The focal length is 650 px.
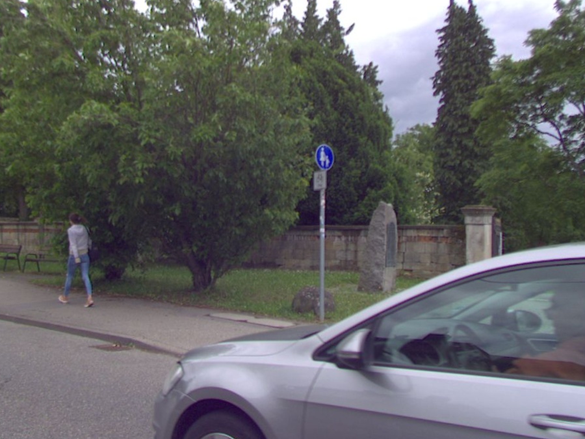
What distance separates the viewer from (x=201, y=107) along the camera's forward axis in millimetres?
11531

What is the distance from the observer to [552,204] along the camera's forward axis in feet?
130

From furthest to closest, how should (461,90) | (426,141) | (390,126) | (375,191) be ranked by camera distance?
(426,141), (461,90), (390,126), (375,191)

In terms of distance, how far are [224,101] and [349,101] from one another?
25.9 feet

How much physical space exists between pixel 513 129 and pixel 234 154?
35.7 meters

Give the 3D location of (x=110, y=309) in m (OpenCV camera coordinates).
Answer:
(-3.65, 1.75, 12.71)

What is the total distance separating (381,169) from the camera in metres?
20.0

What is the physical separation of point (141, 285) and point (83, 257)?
4252 mm

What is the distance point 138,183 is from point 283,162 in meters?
3.69

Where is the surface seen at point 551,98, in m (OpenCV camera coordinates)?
(16.47, -7.56, 43.21)

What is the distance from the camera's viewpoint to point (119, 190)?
12.3 meters

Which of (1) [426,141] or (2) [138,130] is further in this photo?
(1) [426,141]

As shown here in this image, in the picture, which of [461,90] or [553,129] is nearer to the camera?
[553,129]

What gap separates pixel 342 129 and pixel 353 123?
52 cm

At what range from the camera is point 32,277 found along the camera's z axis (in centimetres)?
1982

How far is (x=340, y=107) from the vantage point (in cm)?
1904

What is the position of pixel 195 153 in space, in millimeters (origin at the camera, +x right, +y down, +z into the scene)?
(-1801, -1181, 11807)

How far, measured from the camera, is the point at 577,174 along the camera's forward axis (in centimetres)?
4085

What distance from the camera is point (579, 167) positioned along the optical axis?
43.8 meters

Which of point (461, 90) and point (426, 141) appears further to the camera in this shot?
point (426, 141)

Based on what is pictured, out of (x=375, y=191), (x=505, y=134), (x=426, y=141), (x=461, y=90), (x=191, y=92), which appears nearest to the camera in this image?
(x=191, y=92)

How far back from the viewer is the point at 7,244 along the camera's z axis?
27.2 meters

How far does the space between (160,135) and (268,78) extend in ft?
13.0
